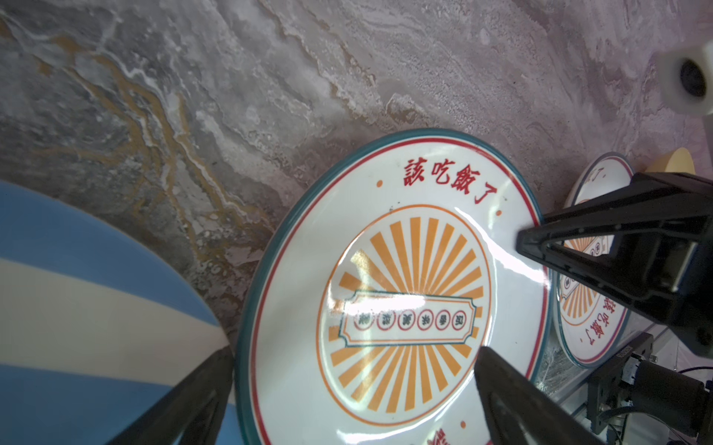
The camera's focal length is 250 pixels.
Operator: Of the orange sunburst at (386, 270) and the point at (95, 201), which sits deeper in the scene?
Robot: the orange sunburst at (386, 270)
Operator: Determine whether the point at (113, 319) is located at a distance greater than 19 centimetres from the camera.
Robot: no
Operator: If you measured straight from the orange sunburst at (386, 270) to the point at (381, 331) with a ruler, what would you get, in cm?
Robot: ~3.3 centimetres
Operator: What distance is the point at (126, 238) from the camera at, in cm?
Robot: ~8.5 centimetres
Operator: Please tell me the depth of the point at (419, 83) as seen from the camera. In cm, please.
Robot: ~15.4 centimetres
